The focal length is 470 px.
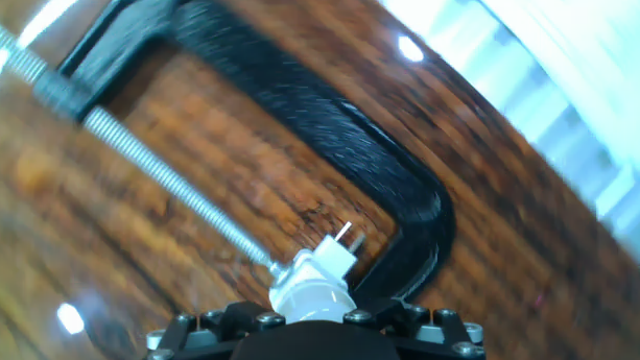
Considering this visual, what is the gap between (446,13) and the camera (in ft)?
1.159

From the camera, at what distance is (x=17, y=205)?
0.343 metres

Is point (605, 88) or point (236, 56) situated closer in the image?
point (236, 56)

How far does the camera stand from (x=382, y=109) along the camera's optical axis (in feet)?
1.160

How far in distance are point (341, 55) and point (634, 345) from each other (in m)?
0.324

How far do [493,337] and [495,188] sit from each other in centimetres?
11.6

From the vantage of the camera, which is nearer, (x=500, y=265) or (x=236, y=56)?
(x=236, y=56)

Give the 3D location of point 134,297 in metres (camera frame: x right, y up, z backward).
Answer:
(-0.137, -0.087, -0.351)

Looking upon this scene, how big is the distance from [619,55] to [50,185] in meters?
0.436

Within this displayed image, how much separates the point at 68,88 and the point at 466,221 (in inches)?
11.74

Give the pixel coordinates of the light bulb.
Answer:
(304, 293)

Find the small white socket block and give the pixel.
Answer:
(336, 255)

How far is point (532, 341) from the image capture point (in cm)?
36.9

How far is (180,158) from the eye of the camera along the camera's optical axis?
34.8cm

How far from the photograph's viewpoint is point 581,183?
1.199 feet

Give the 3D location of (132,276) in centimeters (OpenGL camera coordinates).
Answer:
(-13.8, -7.0, -35.0)

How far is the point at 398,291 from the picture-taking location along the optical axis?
34.6 cm

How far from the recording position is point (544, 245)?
1.199ft

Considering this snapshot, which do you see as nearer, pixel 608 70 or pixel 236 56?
pixel 236 56
